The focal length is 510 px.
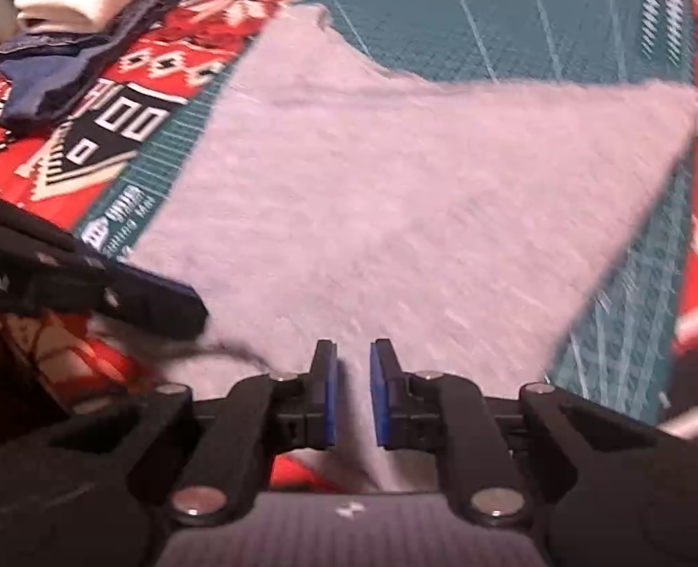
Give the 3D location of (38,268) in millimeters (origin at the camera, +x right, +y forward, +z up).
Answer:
(-91, 130, 2)

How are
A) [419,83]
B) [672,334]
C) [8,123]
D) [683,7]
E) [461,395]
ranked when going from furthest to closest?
[8,123] > [683,7] > [419,83] > [672,334] > [461,395]

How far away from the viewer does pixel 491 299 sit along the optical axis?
174 millimetres

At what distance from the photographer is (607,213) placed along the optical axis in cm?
18.3

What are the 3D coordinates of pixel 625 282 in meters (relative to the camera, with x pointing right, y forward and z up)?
(0.114, 0.188, -0.002)

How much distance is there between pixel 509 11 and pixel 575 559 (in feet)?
1.154

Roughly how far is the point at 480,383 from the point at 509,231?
0.059 meters

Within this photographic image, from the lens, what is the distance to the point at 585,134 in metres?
0.205

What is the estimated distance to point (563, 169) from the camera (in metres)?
0.195

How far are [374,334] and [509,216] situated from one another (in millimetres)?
69

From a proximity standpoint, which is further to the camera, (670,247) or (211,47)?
(211,47)

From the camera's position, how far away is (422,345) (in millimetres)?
172

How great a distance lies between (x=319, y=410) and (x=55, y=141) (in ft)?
1.088

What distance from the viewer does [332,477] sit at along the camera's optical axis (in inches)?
6.03

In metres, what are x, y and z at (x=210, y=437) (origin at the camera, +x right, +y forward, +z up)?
(-0.021, 0.074, -0.024)

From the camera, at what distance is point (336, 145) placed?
23.2 cm

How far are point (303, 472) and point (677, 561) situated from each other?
0.131 m

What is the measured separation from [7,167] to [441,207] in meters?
0.327

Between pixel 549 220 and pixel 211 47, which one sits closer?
pixel 549 220

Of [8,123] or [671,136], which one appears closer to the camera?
[671,136]

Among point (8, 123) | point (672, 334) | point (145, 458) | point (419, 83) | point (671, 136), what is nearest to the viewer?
point (145, 458)

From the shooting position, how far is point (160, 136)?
29.3cm

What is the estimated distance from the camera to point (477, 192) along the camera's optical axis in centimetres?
19.7
